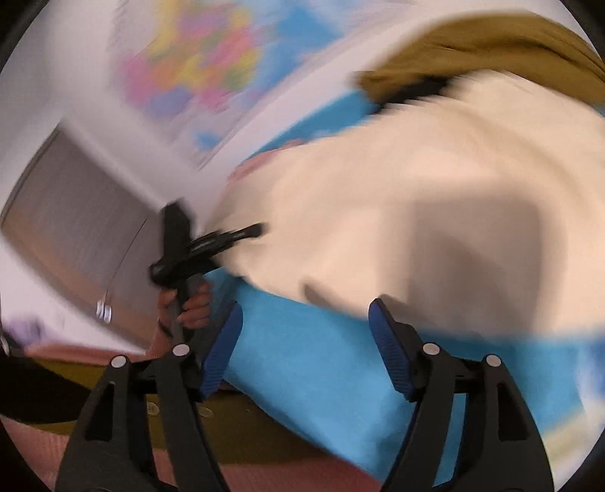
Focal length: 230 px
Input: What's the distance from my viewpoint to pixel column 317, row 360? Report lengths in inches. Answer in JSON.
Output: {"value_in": 7.2}
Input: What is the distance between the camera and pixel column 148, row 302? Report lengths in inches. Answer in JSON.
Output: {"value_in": 47.4}
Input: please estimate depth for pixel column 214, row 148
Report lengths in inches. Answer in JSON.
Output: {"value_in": 29.3}
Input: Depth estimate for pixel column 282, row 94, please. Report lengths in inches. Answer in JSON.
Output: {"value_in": 19.0}
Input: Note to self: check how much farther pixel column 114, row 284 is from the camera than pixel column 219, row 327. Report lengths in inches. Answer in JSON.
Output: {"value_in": 38.4}
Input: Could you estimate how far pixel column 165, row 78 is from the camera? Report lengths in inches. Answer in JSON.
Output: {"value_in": 18.9}
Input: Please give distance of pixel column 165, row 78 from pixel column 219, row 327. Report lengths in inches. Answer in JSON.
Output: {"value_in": 31.0}
